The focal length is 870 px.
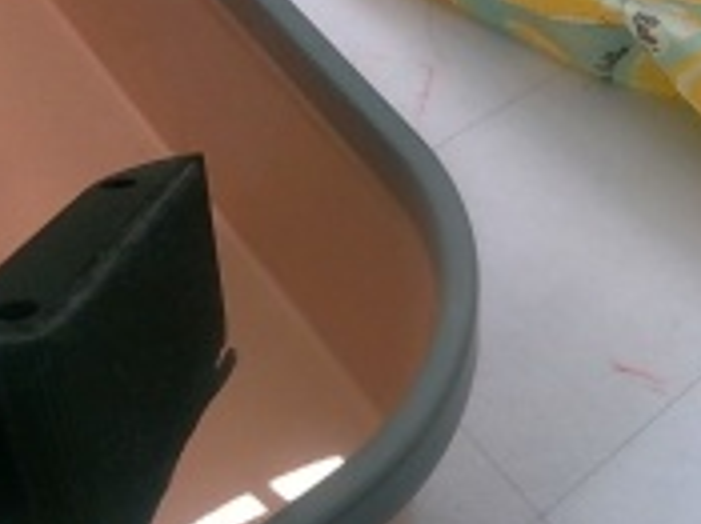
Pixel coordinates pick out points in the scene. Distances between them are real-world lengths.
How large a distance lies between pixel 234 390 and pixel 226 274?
1.20 inches

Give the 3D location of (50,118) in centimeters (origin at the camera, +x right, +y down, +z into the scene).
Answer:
(-7.9, -3.8, 24.7)

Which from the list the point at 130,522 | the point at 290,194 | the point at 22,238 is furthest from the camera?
the point at 22,238

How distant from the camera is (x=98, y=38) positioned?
246mm

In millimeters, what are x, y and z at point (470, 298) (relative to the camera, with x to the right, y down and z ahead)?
(16, 5, 112)

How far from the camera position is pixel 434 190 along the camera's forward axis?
11.9 cm

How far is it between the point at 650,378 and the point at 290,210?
3.62 inches

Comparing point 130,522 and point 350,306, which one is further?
point 350,306

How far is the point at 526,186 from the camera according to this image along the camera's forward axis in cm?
22.9

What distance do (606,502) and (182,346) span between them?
4.64 inches

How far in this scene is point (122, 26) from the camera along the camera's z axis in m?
0.221

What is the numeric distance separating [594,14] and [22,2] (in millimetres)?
166

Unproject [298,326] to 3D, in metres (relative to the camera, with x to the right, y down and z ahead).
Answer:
(-0.011, 0.015, 0.208)

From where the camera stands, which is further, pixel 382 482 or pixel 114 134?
pixel 114 134

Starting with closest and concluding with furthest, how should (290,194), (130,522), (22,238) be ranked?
1. (130,522)
2. (290,194)
3. (22,238)

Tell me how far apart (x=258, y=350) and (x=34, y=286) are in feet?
0.411

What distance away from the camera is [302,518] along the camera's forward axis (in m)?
0.097

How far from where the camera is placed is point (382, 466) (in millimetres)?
100

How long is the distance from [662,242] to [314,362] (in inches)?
3.69

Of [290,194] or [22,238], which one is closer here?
[290,194]

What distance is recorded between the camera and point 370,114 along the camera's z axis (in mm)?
126

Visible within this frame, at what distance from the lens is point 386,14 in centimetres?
26.7

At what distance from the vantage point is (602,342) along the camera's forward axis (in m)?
0.202
